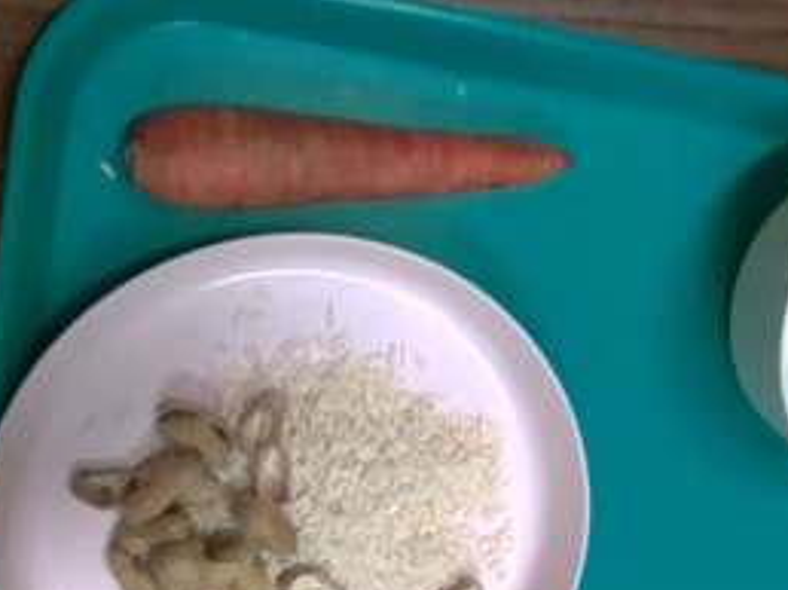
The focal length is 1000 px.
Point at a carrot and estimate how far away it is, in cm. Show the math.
Location: (230, 157)
Endpoints: (129, 157), (566, 157)
Apparent span = 566 - 129 = 437 px
True span: about 12.7 cm
Depth = focal length * true span / apparent span = 1000 * 12.7 / 437 = 29.1 cm
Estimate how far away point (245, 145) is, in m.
0.27
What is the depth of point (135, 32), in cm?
27.8
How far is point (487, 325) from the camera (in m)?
0.30
